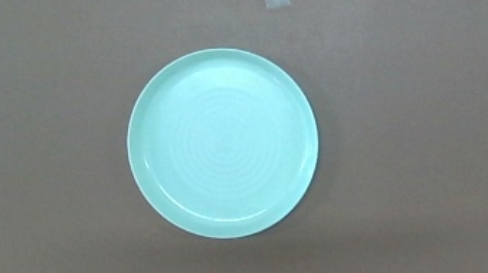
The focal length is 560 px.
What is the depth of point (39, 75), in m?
0.546
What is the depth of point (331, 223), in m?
0.562
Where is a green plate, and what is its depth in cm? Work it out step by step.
Location: (223, 130)
Endpoints: (128, 143), (317, 143)
Size in the image = 317 − 128 = 189 px
Physical size ≈ 18.3 cm
Distance from the camera = focal length × physical size / size in the image = 560 × 18.3 / 189 = 54.2 cm
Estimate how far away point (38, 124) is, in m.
0.551
